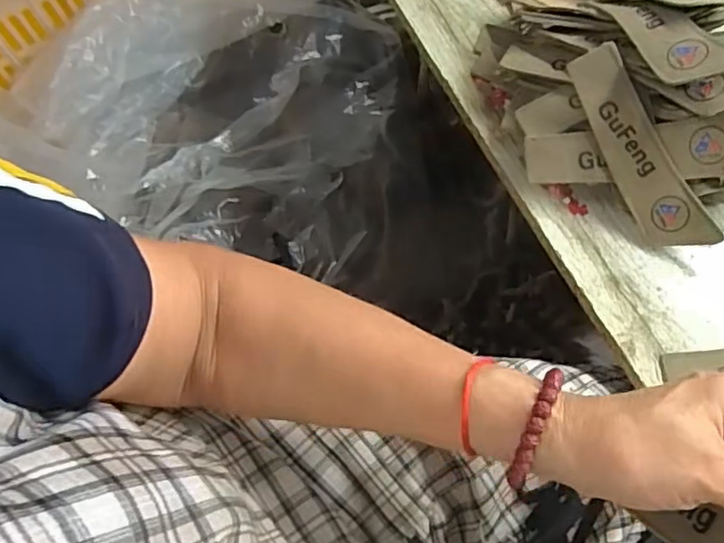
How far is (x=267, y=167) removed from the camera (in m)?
0.831

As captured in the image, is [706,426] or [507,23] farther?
[507,23]

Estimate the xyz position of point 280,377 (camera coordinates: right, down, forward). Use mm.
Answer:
(-38, 52, 319)

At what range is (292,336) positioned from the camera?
316mm

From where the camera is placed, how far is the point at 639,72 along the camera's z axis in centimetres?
40.6

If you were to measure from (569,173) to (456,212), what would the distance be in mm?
434

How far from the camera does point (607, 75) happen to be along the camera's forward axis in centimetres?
40.9

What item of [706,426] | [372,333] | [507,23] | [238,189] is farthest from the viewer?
[238,189]

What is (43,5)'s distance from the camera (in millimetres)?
968

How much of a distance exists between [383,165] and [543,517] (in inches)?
22.11

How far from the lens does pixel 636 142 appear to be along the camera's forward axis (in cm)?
41.0

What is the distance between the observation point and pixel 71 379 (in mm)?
246

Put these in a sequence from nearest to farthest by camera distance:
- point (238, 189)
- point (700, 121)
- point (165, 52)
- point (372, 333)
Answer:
point (372, 333)
point (700, 121)
point (238, 189)
point (165, 52)

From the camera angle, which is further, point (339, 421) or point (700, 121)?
point (700, 121)

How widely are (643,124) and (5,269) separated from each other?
14.65 inches

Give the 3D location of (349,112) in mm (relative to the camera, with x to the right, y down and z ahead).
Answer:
(-14, -223, 886)

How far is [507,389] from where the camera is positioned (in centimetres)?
27.5

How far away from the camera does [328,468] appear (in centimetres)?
41.6

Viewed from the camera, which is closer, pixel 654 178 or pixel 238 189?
pixel 654 178

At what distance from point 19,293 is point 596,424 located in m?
0.218

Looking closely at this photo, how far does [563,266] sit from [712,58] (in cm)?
16.8

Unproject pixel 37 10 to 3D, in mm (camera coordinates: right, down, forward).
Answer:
(-454, -373, 971)

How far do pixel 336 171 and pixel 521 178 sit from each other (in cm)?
36.6
